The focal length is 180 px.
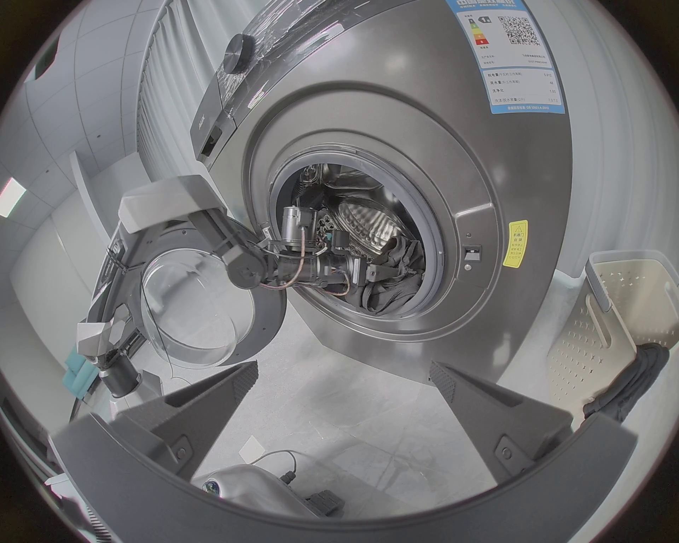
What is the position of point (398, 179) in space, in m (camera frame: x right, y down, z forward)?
(0.061, -0.096, 0.177)

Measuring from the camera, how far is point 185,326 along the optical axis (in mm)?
391

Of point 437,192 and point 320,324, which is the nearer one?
point 437,192

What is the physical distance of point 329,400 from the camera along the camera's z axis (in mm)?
536

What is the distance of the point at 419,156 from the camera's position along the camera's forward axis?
152mm

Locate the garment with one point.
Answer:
[400,293]

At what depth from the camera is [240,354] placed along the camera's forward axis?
1.536 ft

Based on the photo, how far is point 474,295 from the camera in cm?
20.8

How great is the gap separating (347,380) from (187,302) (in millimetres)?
541

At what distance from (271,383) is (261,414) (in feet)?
0.439

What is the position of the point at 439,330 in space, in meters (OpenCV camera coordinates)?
(0.172, 0.104, 0.286)

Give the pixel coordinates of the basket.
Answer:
(623, 311)

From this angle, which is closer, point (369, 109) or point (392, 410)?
point (369, 109)

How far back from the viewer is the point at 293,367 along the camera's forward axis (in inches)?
27.46

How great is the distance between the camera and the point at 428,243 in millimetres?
202

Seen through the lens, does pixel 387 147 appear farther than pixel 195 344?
No

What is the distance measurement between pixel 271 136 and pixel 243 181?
0.125 m

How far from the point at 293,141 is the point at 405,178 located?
156 millimetres

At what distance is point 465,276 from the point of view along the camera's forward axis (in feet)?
0.666
